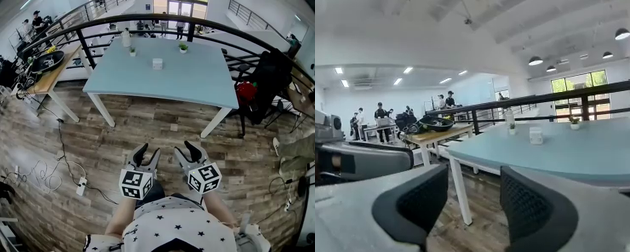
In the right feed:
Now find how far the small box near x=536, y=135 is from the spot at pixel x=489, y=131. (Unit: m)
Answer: 0.59 m.
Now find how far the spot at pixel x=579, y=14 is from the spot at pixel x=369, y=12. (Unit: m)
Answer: 6.32 m.
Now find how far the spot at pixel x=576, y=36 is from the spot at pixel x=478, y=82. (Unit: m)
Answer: 5.16 m.
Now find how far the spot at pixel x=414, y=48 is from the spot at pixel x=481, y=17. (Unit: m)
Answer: 2.42 m.
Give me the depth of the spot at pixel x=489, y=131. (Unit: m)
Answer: 1.24 m.
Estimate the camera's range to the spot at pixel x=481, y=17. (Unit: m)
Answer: 3.22 m.
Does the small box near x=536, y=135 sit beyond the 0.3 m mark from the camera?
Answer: Yes.
